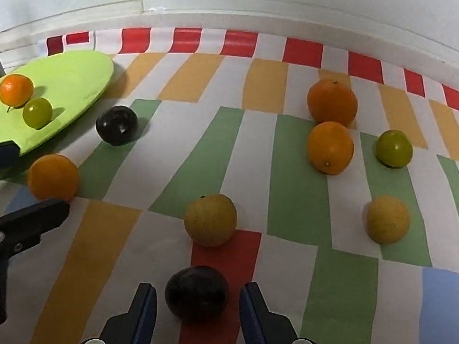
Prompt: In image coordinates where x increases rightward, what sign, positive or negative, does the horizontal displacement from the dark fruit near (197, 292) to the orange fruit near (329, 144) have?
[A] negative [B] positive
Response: [B]

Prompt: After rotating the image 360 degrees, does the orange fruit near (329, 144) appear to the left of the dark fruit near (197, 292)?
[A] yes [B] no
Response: [B]

